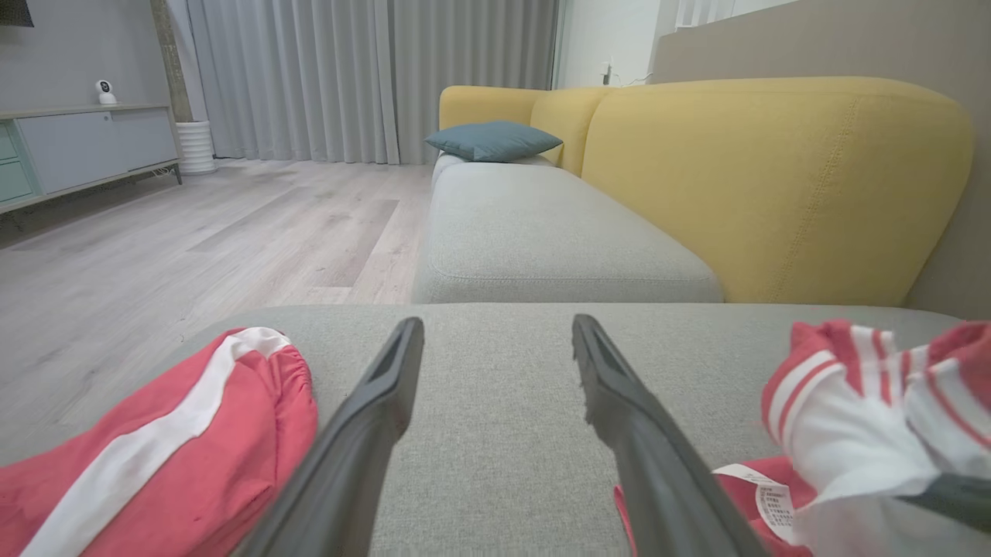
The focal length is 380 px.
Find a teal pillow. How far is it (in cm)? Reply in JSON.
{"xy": [493, 141], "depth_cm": 162.7}
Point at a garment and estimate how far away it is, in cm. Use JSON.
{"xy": [159, 484], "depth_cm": 18.3}
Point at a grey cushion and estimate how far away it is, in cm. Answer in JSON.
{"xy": [531, 238], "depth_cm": 71.9}
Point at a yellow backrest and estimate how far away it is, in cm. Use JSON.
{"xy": [796, 172], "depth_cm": 59.1}
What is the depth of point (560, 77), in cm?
309.4
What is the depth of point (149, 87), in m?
2.49
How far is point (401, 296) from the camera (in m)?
1.25
